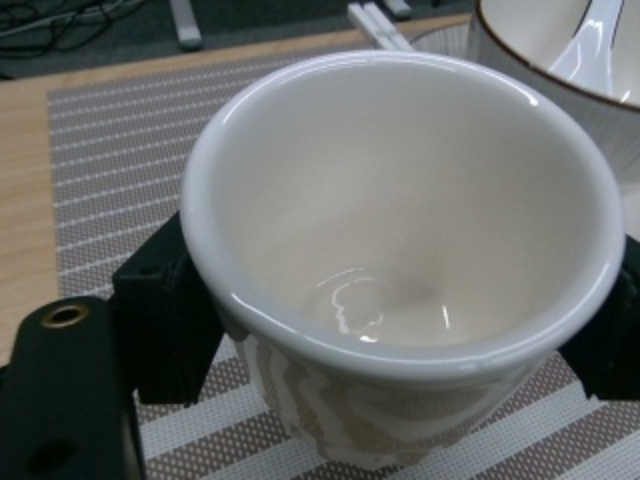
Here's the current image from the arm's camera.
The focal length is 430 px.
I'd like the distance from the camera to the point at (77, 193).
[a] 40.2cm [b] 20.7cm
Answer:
b
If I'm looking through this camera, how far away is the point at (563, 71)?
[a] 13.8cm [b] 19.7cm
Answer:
b
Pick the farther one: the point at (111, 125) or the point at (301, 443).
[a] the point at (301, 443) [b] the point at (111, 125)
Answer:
b
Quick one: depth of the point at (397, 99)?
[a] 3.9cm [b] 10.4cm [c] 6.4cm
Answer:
b
